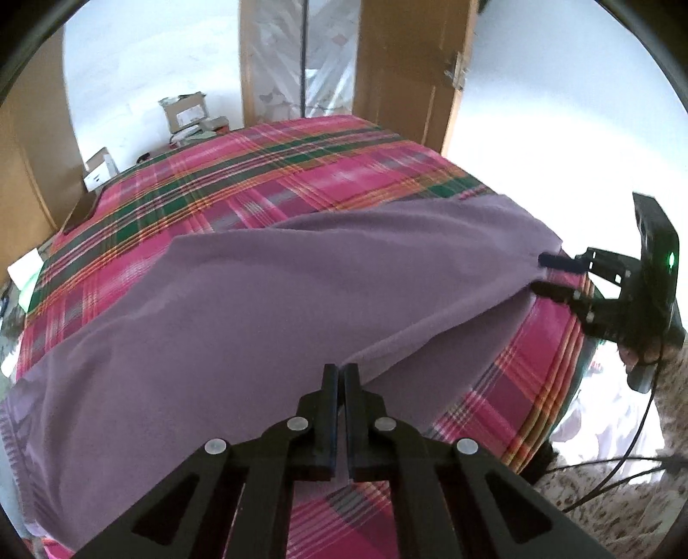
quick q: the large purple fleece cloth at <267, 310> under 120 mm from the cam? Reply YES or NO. NO
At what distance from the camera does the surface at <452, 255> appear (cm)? I'd say 23.1 cm.
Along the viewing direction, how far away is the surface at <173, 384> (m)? The surface at <173, 384> sits about 0.144 m away.
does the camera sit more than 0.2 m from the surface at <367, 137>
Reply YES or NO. YES
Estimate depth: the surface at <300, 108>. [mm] 1471 mm or so.
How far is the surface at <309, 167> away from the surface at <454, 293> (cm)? roughly 28.4 cm
